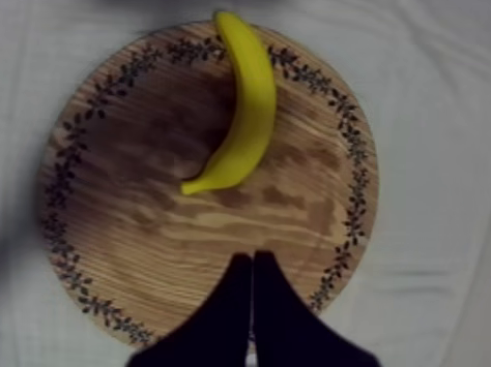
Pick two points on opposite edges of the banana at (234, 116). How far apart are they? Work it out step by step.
Actual size ≈ 12.7 cm
Endpoints: (220, 189), (251, 30)
Size in the image = sqrt((251 - 220)^2 + (189 - 30)^2) = 162 px
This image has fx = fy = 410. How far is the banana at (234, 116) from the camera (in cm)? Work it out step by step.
Distance = focal length * actual size / size in the image = 410 * 12.7 / 162 = 32.1 cm
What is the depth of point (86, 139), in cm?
29.0
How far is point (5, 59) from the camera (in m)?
0.260
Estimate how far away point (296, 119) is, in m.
0.350
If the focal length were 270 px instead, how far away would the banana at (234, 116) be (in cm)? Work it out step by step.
Distance = focal length * actual size / size in the image = 270 * 12.7 / 162 = 21.2 cm
